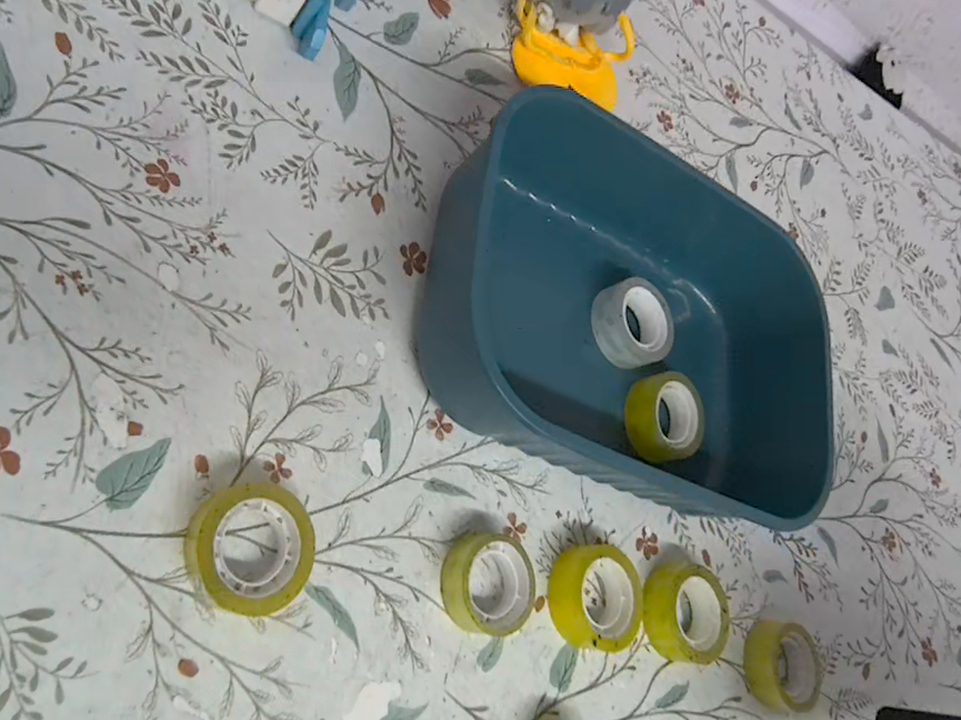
Which thirds line could the yellow roll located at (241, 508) reach without crossing the centre of the frame: left or right?
left
Say someone nudges the yellow roll straight away from the middle of the picture. Would it slide left or right?
left
